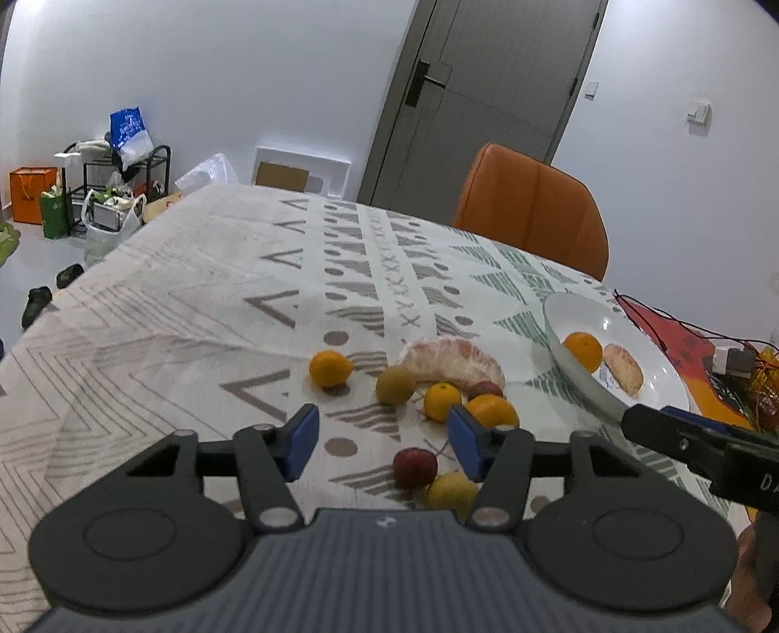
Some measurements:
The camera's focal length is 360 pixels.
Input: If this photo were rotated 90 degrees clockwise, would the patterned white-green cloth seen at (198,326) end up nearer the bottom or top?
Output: Top
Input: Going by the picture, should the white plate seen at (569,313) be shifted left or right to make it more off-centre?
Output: Right
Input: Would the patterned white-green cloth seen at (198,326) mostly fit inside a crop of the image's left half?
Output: Yes
